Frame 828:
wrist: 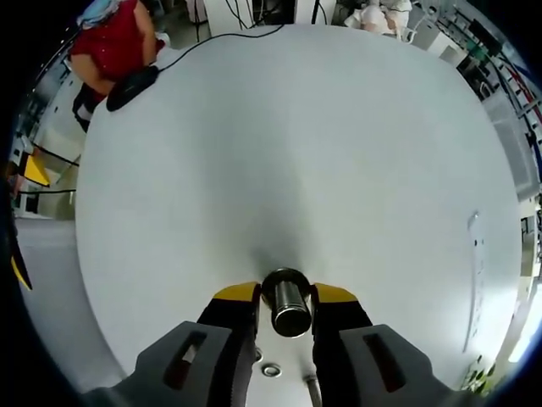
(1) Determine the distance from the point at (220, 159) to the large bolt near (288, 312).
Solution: About 13.7 cm
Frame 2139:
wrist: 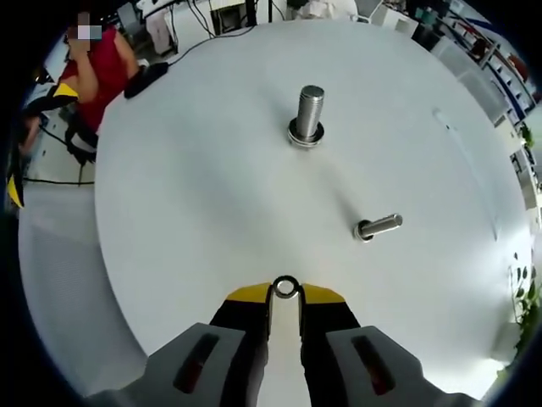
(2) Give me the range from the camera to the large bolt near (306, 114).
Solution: About 13.3 cm
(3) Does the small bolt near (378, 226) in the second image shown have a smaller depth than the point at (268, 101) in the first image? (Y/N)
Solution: Y
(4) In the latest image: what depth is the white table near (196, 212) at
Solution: About 16.4 cm
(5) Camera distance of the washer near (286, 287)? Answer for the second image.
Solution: About 12.5 cm
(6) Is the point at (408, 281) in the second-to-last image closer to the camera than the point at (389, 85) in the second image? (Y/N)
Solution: Y
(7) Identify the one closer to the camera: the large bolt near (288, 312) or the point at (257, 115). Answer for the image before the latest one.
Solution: The large bolt near (288, 312)
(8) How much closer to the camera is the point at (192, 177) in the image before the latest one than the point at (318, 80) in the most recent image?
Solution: 5.6 cm
